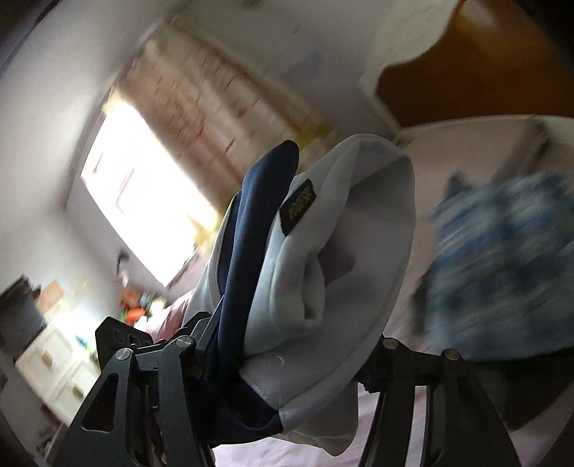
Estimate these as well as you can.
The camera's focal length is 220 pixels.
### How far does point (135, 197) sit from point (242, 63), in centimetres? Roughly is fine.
149cm

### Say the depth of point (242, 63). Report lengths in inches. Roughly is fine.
40in

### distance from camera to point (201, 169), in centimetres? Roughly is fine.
134cm

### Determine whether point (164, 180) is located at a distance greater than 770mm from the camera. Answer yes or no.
Yes

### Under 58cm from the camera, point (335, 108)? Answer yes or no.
No

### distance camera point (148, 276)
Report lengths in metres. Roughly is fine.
1.78m

